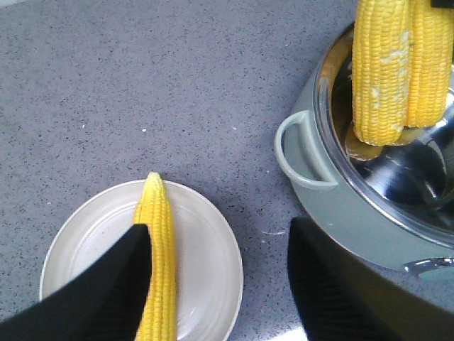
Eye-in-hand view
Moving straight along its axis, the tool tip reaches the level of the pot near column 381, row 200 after 13.7 cm.
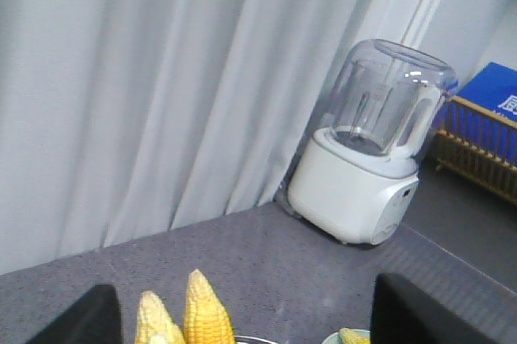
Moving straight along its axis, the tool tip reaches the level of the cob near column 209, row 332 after 22.6 cm.
